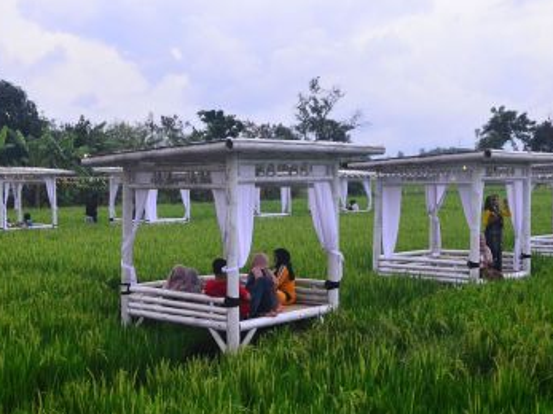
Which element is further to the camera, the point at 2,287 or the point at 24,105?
the point at 24,105

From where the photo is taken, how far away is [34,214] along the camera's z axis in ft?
106

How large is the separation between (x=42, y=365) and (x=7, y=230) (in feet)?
54.5

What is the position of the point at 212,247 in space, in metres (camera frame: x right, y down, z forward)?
(-1.46, 0.93, 16.67)

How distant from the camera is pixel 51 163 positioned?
38.6 metres

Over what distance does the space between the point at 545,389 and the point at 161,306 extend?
4.54 meters

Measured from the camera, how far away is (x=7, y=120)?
148ft

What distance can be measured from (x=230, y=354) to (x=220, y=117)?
109ft

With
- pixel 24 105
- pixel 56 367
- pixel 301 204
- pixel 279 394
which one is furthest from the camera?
pixel 24 105

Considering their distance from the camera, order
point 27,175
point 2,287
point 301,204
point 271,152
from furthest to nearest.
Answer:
point 301,204 → point 27,175 → point 2,287 → point 271,152

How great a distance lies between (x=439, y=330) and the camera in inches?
314

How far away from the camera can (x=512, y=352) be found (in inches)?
266

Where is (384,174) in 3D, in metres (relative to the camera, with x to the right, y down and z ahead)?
(1.98, -0.59, 13.42)

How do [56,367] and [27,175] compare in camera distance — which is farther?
[27,175]

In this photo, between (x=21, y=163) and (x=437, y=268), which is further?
(x=21, y=163)

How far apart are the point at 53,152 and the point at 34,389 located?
110 ft

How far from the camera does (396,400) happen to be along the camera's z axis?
18.4ft

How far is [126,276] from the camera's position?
944 cm

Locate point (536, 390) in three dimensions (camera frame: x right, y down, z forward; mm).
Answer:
(2120, 1504, 5956)

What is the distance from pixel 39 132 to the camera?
46.2 metres

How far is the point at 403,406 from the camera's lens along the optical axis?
5400 millimetres

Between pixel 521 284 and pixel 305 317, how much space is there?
3.56 m

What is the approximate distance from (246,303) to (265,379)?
250cm
